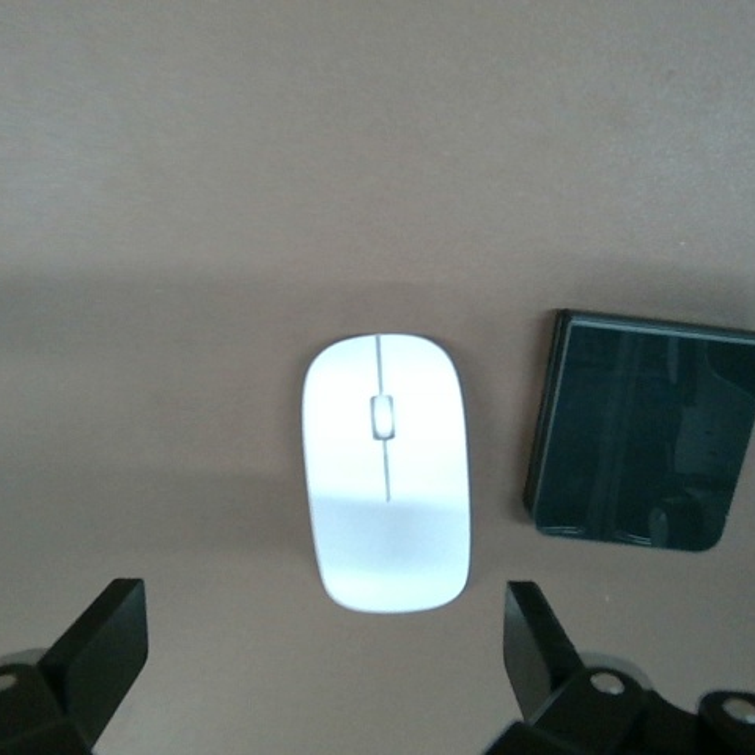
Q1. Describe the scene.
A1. A white computer mouse lies on a plain grayish-brown surface, with a glossy dark object with a rounded corner to its right. Two black gripper fingers reach in from the bottom corners.

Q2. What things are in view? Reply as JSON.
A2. ["white computer mouse", "glossy dark object", "black gripper fingers", "grayish-brown surface"]

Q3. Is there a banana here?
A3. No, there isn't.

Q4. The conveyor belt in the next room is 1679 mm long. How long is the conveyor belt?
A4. The conveyor belt is 1679 mm long.

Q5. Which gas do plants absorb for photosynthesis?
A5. Carbon dioxide.

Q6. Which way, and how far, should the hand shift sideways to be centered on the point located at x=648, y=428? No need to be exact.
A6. Right: 4 inches

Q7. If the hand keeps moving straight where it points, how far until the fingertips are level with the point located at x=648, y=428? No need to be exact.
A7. 2 inches

